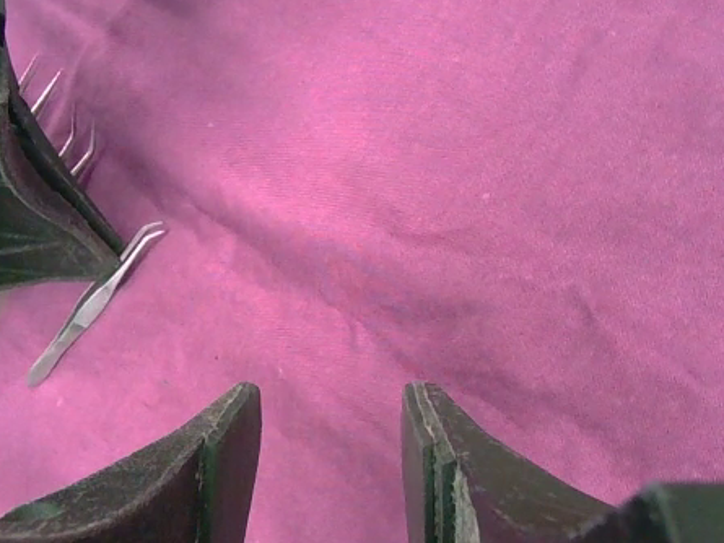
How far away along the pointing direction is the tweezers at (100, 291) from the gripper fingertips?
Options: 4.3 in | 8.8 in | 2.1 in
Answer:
4.3 in
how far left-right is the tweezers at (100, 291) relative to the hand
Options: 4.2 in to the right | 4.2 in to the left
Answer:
4.2 in to the left
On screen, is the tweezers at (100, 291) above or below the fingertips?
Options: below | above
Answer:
above
